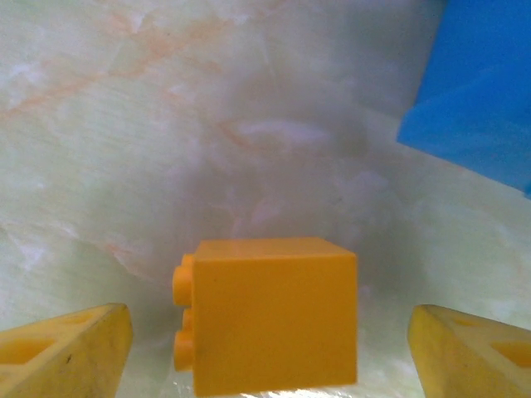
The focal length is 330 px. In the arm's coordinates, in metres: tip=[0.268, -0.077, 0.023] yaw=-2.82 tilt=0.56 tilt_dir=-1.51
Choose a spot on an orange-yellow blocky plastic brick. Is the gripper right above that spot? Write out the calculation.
Orange-yellow blocky plastic brick: at (275, 315)
Spot straight below the gripper: (269, 300)
Gap right in the picture ≈ -0.002 m
Gap up in the picture ≈ 0.003 m
Picture right, in the arm's axes = (cos(yaw), sin(yaw)) = (cos(-2.82), sin(-2.82)) = (-0.949, -0.316)
Picture up, in the arm's axes = (-sin(yaw), cos(yaw)) = (0.316, -0.949)
Move = gap right × picture right + gap up × picture up = -0.002 × (-0.949, -0.316) + 0.003 × (0.316, -0.949) = (0.003, -0.002) m
New position = tip + move = (0.268, -0.077) + (0.003, -0.002) = (0.271, -0.079) m
Length of the move = √(0.003² + (-0.002)²) = 0.004 m
Lined up (within 0.02 m)? 0.004 < 0.02, so yes
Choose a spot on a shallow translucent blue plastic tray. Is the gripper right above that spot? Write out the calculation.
Shallow translucent blue plastic tray: at (481, 91)
Spot straight below the gripper: (269, 300)
Gap right in the picture ≈ 0.032 m
Gap up in the picture ≈ 0.049 m
Picture right, in the arm's axes = (cos(yaw), sin(yaw)) = (cos(-2.82), sin(-2.82)) = (-0.949, -0.316)
Picture up, in the arm's axes = (-sin(yaw), cos(yaw)) = (0.316, -0.949)
Move = gap right × picture right + gap up × picture up = 0.032 × (-0.949, -0.316) + 0.049 × (0.316, -0.949) = (-0.015, -0.057) m
New position = tip + move = (0.268, -0.077) + (-0.015, -0.057) = (0.253, -0.134) m
Length of the move = √((-0.015)² + (-0.057)²) = 0.059 m
Lined up (within 0.02 m)? 0.059 ≥ 0.02, so no
